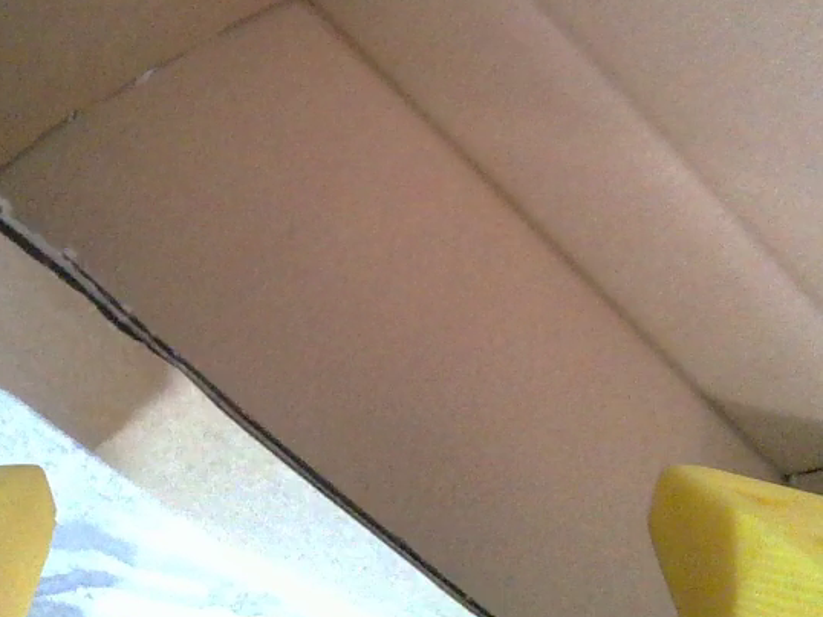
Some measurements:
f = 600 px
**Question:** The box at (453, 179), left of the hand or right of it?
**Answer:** Right!

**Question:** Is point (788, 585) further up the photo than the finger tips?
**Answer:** No.

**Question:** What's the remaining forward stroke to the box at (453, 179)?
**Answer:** That'd be 0.141 m.

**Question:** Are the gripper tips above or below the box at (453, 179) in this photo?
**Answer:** In the photo, the gripper tips are below the box at (453, 179).

